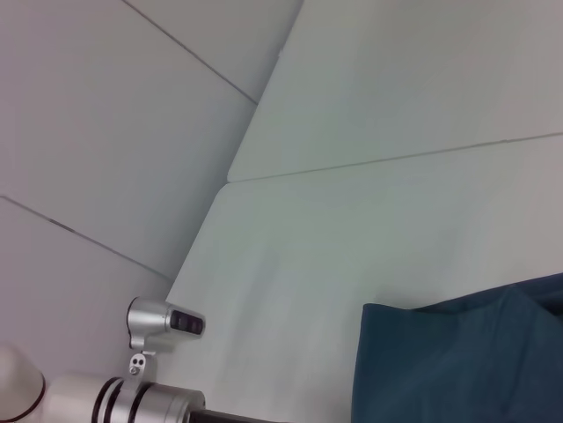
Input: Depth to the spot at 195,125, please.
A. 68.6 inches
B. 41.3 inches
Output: B.
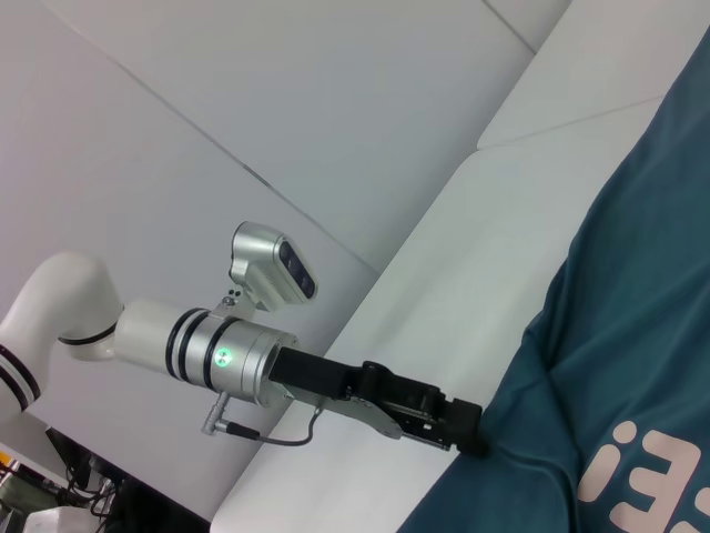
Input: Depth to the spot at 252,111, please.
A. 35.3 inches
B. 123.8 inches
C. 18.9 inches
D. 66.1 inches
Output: A.
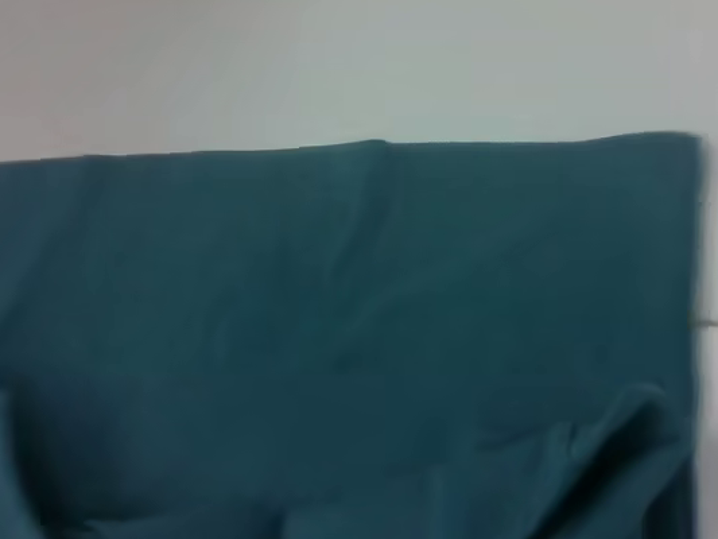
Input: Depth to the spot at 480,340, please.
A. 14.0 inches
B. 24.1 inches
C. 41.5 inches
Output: A.
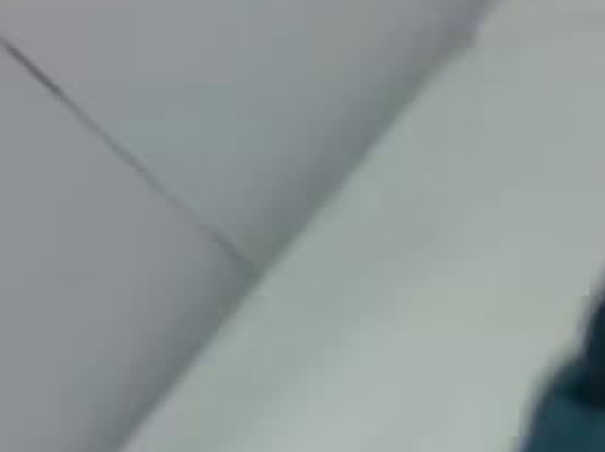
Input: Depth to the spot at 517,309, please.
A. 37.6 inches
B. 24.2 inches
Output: B.
